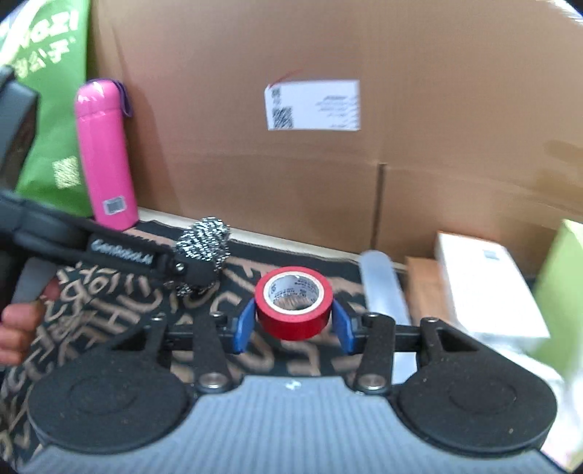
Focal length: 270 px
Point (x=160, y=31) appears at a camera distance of 207 millimetres.
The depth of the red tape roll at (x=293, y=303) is 139 millimetres.
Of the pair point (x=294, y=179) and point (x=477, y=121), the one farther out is point (x=294, y=179).
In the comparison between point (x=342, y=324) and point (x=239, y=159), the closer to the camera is point (x=342, y=324).
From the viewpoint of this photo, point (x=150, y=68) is 237 millimetres away.
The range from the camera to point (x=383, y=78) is 171 millimetres.
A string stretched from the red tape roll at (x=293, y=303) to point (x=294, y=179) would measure 140 millimetres.
